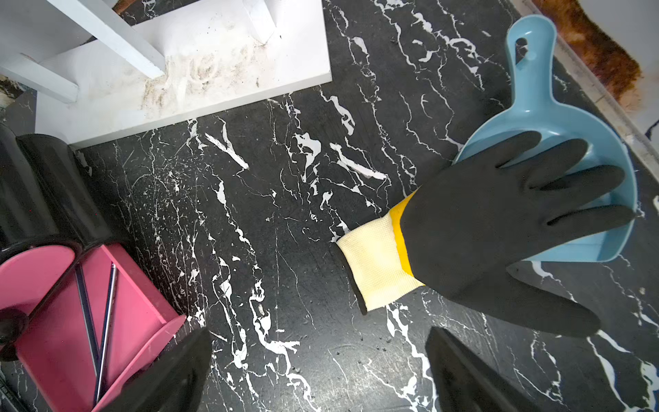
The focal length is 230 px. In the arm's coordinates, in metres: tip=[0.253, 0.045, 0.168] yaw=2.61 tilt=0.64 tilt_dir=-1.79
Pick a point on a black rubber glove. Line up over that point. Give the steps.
Black rubber glove: pixel (488, 213)
Spot straight below the gripper: (352, 283)
Error right in the image ≈ 0.121 m
Error up in the image ≈ 0.062 m
Image right, in the arm's axes = (cos(yaw), sin(yaw)) = (cos(2.61), sin(2.61)) = (-0.862, 0.507)
Image up, in the arm's axes = (-sin(yaw), cos(yaw)) = (-0.507, -0.862)
Move = error right * image right + error up * image up = 0.121 * (-0.862, 0.507) + 0.062 * (-0.507, -0.862) = (-0.136, 0.008) m
Target = tip + move = (0.253, 0.045) + (-0.136, 0.008) = (0.117, 0.053) m
Length of the move = sqrt((-0.136)^2 + 0.008^2) = 0.136 m
Lined up to begin with (within 0.02 m)? 0.136 >= 0.02, so no
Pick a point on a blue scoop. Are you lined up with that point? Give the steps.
Blue scoop: pixel (561, 122)
Spot straight below the gripper: (352, 283)
Error right in the image ≈ 0.188 m
Error up in the image ≈ 0.138 m
Image right, in the arm's axes = (cos(yaw), sin(yaw)) = (cos(2.61), sin(2.61)) = (-0.862, 0.507)
Image up, in the arm's axes = (-sin(yaw), cos(yaw)) = (-0.507, -0.862)
Move = error right * image right + error up * image up = 0.188 * (-0.862, 0.507) + 0.138 * (-0.507, -0.862) = (-0.232, -0.024) m
Target = tip + move = (0.253, 0.045) + (-0.232, -0.024) = (0.021, 0.021) m
Length of the move = sqrt((-0.232)^2 + (-0.024)^2) = 0.233 m
Lined up (within 0.02 m)? 0.233 >= 0.02, so no
